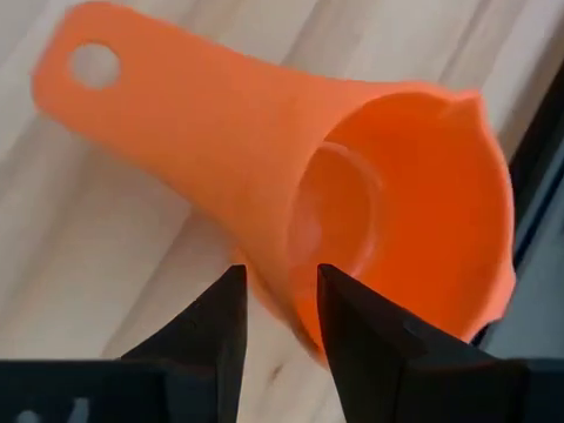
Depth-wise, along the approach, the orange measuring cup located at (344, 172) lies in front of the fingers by 4.6 cm.
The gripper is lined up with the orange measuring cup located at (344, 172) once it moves 2.6 cm right and 1.9 cm up.
